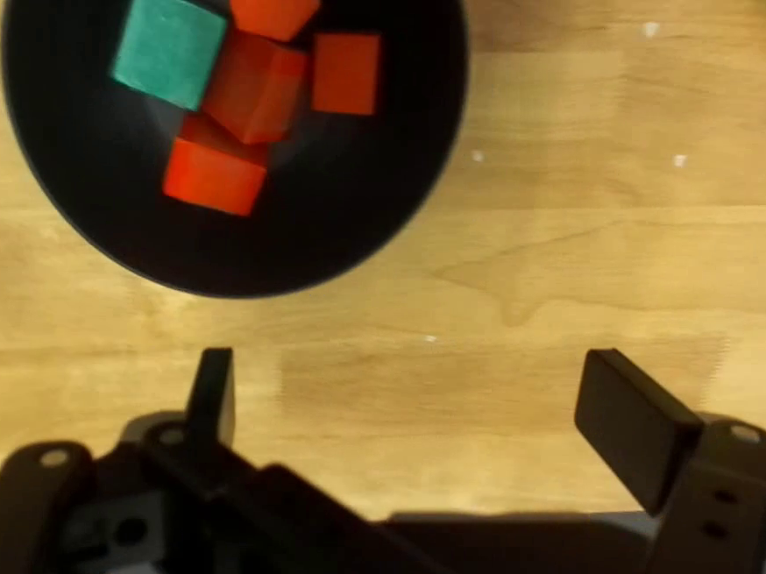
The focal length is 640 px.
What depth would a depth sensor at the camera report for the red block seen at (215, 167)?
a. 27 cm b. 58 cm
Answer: a. 27 cm
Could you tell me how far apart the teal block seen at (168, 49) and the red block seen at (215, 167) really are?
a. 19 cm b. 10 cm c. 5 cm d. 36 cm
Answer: c. 5 cm
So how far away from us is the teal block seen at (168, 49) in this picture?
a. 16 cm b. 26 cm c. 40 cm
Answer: b. 26 cm
